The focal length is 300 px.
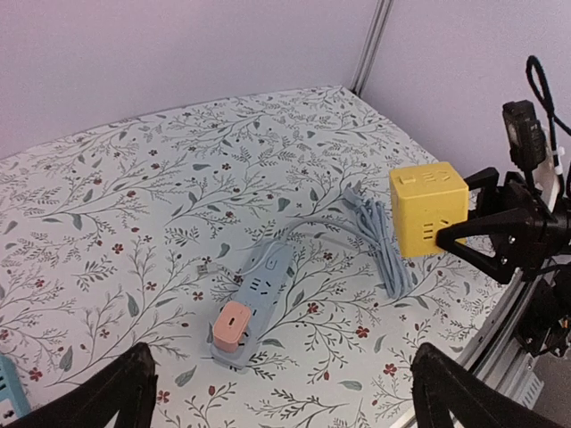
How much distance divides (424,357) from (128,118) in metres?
0.672

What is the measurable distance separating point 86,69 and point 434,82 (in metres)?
0.807

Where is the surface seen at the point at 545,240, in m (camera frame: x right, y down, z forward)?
(0.210, 0.025, 0.180)

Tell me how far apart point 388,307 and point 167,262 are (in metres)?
0.311

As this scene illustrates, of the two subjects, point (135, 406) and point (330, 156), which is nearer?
point (135, 406)

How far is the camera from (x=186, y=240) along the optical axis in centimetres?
41.3

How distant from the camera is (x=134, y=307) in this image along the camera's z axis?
332 mm

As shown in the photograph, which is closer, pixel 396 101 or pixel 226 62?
pixel 226 62

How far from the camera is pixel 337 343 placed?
13.78 inches

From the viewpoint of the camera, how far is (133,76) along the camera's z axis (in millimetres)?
522

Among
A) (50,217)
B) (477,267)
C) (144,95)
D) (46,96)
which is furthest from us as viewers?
(144,95)

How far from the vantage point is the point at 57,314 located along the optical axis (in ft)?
0.974

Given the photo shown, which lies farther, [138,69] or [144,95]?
[144,95]

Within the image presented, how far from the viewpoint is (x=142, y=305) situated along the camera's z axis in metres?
0.337

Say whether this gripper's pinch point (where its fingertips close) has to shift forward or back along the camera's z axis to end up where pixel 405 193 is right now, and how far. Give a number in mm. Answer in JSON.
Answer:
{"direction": "forward", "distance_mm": 129}

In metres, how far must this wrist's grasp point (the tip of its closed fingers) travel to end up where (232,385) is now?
0.254

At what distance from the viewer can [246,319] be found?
283mm

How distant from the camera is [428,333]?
0.377 metres

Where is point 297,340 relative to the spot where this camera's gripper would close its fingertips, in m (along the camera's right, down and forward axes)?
(0.018, 0.106, 0.254)

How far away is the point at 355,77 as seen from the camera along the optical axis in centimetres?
88.4

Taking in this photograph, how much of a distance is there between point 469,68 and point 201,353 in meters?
0.794

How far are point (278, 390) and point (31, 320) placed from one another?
32.2 cm

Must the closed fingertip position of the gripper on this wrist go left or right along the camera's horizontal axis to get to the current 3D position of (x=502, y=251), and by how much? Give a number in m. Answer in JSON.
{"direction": "right", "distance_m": 0.179}

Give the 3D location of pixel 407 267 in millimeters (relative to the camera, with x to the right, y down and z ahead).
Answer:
(198, 92, 451)

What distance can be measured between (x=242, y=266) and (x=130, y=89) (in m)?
0.434

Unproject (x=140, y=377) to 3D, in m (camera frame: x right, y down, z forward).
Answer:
(-0.046, 0.055, 0.081)

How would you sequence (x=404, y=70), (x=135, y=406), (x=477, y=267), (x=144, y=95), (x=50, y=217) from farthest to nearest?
(x=404, y=70) → (x=144, y=95) → (x=50, y=217) → (x=477, y=267) → (x=135, y=406)
